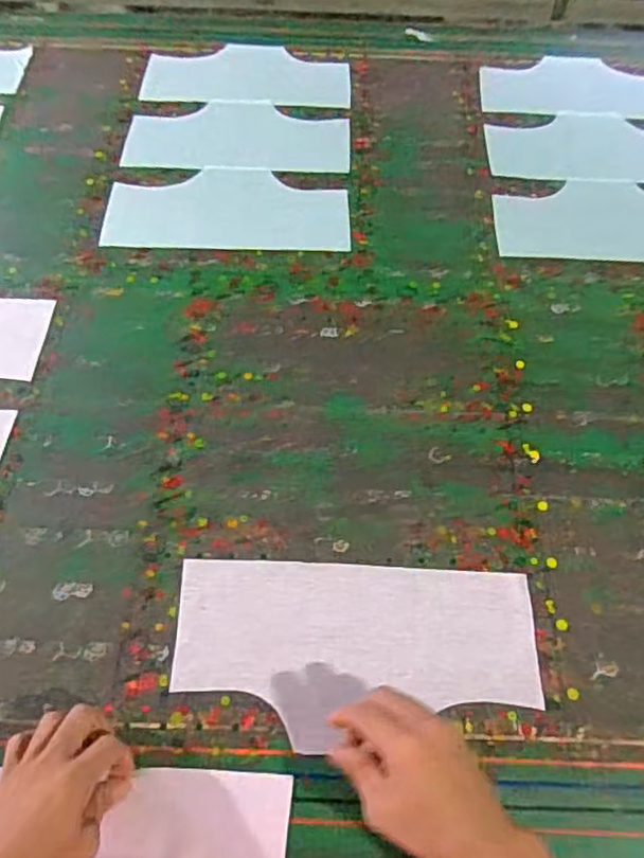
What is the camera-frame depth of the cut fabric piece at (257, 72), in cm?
98.4
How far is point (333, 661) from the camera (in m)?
0.547
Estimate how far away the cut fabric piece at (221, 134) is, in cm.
91.2
